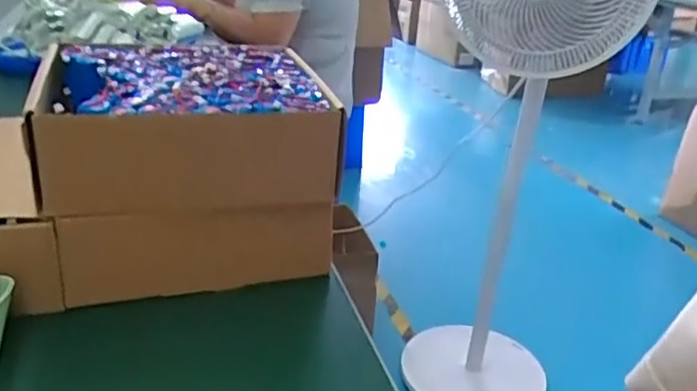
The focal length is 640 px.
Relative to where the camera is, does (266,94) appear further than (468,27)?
No

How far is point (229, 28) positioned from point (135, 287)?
4.133 feet

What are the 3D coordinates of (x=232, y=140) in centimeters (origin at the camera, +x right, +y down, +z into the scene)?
(-7.8, -3.7, 42.8)

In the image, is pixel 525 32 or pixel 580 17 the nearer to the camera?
pixel 580 17

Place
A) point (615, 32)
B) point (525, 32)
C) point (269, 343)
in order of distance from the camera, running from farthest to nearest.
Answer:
point (525, 32)
point (615, 32)
point (269, 343)

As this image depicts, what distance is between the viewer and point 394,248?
235.6 centimetres

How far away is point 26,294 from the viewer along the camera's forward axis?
42.8cm

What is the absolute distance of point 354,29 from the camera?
2.61m

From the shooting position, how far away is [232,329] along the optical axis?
49.3 cm

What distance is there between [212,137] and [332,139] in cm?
8.2

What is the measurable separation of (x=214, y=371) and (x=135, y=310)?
0.08 metres

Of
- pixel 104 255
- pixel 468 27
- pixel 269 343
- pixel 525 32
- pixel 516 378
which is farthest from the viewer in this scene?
pixel 516 378

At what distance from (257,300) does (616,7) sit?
2.587ft

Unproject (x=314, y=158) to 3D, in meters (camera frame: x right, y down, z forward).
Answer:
(-0.024, -0.026, 0.444)

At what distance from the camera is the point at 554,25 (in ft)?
3.48

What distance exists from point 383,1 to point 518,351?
1.53 metres

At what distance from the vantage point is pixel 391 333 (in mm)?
1708

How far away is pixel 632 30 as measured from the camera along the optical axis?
3.349ft

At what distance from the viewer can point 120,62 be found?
1.664 feet

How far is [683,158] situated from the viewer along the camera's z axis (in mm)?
2405

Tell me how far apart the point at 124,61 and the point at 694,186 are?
245.9cm

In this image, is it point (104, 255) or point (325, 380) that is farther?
point (325, 380)

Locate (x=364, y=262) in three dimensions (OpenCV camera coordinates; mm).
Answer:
(35, 149, 1411)
